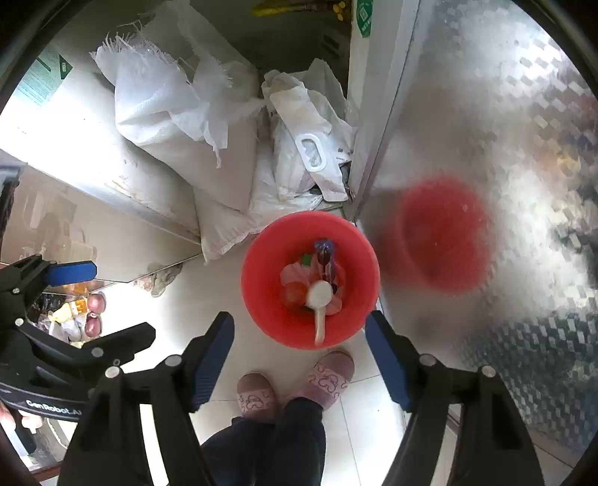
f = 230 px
[INFO] the point at (248, 113) camera range: 23.8 cm
[INFO] Euclidean the point at (221, 216)–the point at (248, 113): 23.0 cm
[INFO] the point at (221, 216) z distance from camera: 42.4 cm
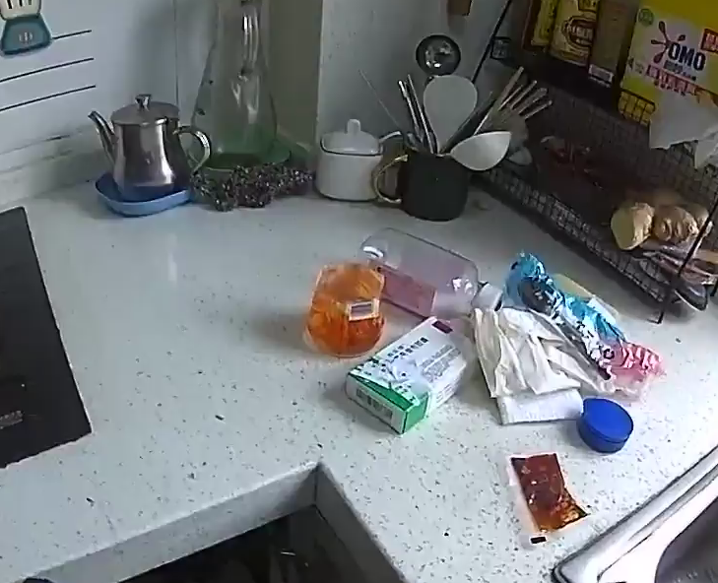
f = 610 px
[INFO] the point at (221, 52) camera range: 67.4 cm
[INFO] Euclidean the point at (622, 74)–the point at (446, 443): 49.0 cm
[INFO] the point at (316, 112) z distance from camera: 73.5 cm
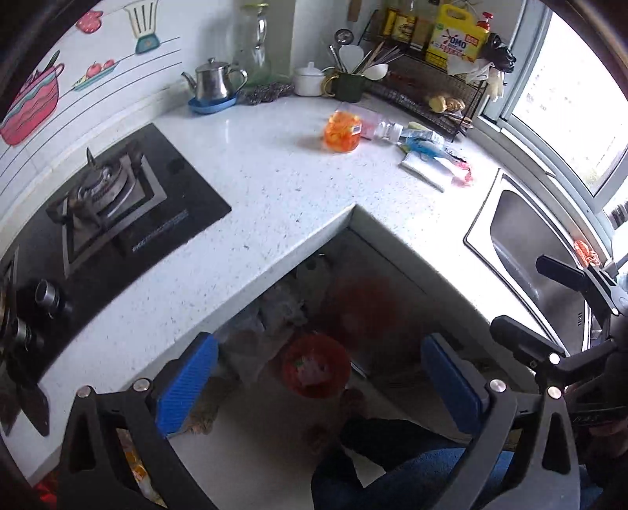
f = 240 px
[INFO] the point at (203, 264) camera range: 24.7 cm
[INFO] Euclidean the point at (185, 442)–the point at (203, 264): 92.4 cm
[INFO] the point at (309, 165) z distance from camera: 35.2 cm
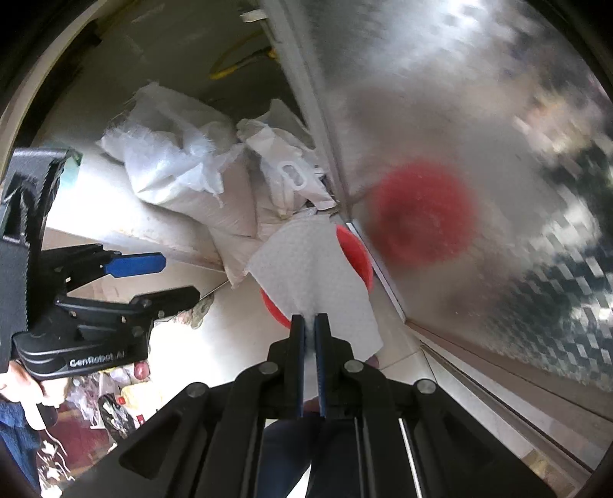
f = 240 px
[INFO] the point at (173, 176) camera range: 28.6 cm
[INFO] Euclidean the point at (354, 387)–the point at (173, 176): 34.5 cm
[INFO] the point at (308, 358) z distance from camera: 10.7 cm
